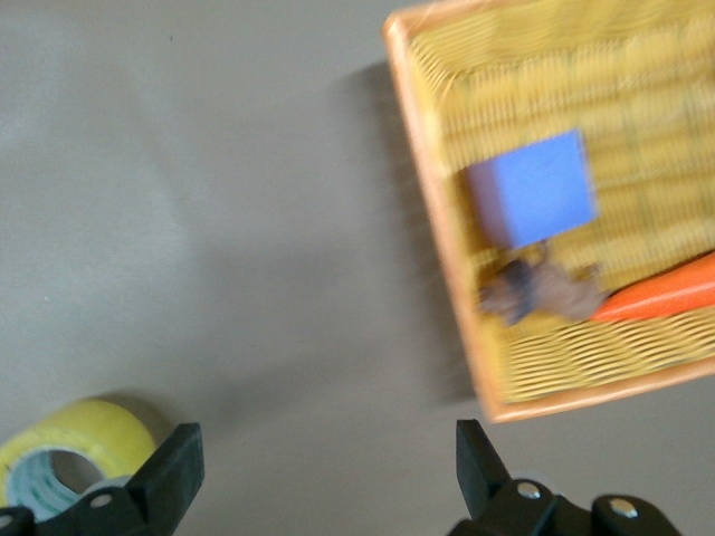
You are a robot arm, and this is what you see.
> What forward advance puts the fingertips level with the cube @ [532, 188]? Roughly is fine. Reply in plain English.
13 cm more.
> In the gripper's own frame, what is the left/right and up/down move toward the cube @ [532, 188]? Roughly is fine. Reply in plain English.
It's 13 cm right and 10 cm up in the gripper's frame.
